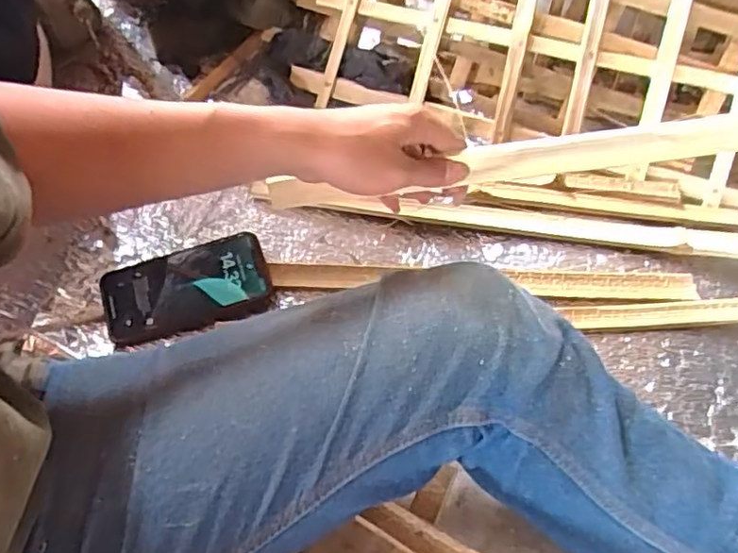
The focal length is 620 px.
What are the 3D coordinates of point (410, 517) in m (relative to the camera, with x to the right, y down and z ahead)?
(0.031, 0.178, 0.456)

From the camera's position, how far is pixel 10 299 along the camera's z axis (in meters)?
0.602

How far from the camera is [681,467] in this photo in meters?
0.444

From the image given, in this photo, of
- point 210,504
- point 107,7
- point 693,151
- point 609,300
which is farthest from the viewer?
point 107,7

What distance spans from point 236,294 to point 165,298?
6.8cm

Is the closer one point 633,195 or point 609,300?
point 609,300

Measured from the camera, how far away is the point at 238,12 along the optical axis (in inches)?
30.40

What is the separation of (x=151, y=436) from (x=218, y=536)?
0.249 feet

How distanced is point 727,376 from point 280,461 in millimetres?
424

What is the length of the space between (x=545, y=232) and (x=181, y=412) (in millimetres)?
418

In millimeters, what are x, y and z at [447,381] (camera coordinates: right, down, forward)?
(53, 71, 416)

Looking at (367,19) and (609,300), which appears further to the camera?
(367,19)

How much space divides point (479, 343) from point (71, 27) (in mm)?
600

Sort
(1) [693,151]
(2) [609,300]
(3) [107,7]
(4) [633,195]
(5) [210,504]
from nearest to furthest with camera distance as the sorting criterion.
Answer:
(5) [210,504], (1) [693,151], (2) [609,300], (4) [633,195], (3) [107,7]

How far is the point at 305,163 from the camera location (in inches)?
16.10

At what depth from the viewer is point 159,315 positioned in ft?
1.944

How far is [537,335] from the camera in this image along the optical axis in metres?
0.440

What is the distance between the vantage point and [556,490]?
0.447m

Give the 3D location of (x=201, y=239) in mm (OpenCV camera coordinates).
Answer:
(-176, -39, 654)

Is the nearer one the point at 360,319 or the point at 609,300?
the point at 360,319

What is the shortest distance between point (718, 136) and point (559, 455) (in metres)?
0.253

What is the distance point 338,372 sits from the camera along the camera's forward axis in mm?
410

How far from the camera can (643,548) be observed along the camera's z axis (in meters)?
0.430
